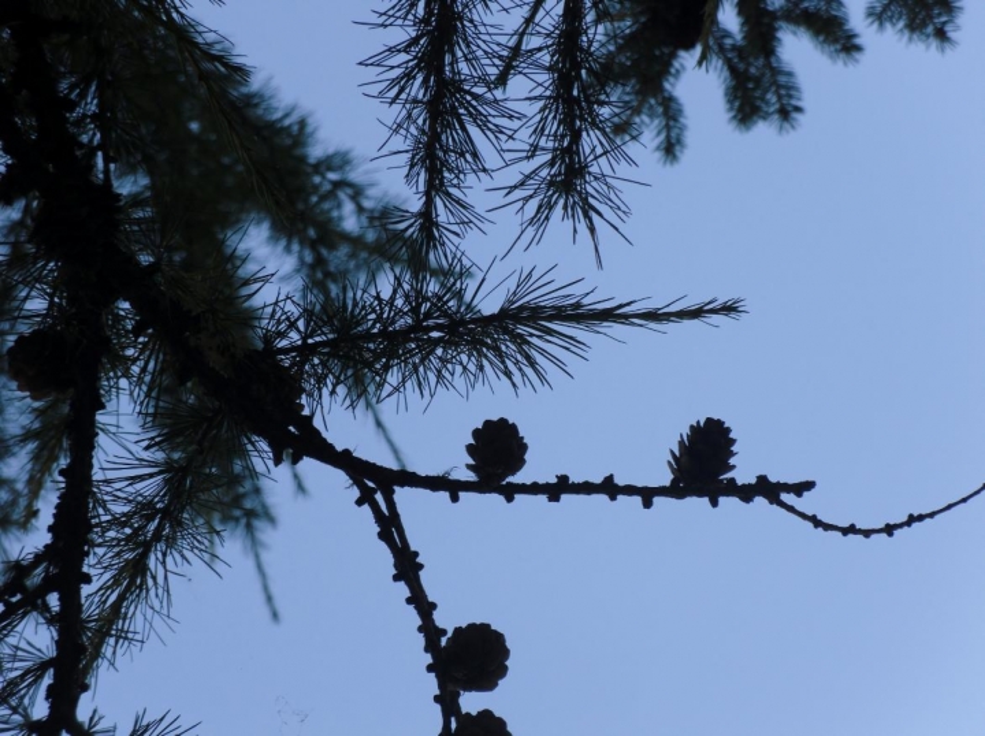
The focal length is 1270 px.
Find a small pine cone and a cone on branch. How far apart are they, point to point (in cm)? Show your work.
Small pine cone: pixel (475, 658), depth ≈ 49.6 cm
Cone on branch: pixel (495, 450), depth ≈ 49.3 cm
Difference in the image plane ≈ 8.2 cm
Depth difference = 49.6 - 49.3 = 0.3 cm
Total distance = √(difference in the image plane² + depth difference²) = √(8.2² + 0.3²) = 8.2 cm
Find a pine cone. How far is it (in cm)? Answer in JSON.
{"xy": [41, 363], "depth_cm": 52.5}
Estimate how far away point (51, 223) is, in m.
0.486
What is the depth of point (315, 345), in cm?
53.4
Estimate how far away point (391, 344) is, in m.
0.535
